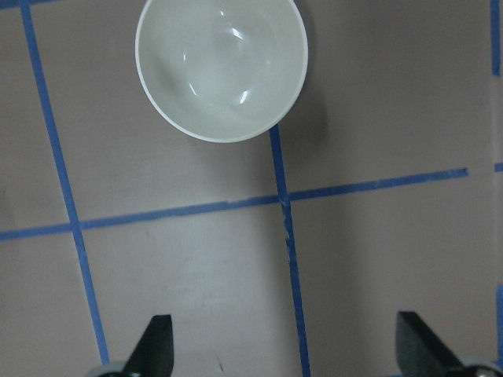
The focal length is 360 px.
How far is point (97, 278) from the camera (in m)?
0.425
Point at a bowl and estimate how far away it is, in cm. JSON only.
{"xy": [222, 63], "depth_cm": 38.5}
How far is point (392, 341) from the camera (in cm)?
44.2
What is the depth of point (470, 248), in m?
0.422
